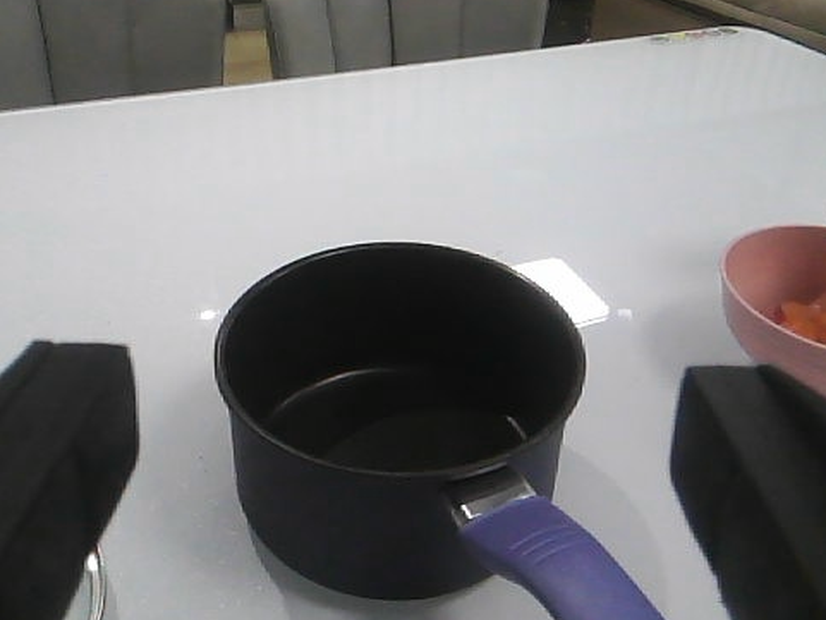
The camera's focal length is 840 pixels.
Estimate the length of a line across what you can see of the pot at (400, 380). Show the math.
Actual size ~ 14.2 cm
Edges: (265, 544), (561, 439)
Apparent size = sqrt((561 - 265)**2 + (544 - 439)**2) = 314 px
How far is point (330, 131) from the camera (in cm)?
77.1
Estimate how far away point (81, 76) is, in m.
1.19
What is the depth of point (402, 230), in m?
0.63
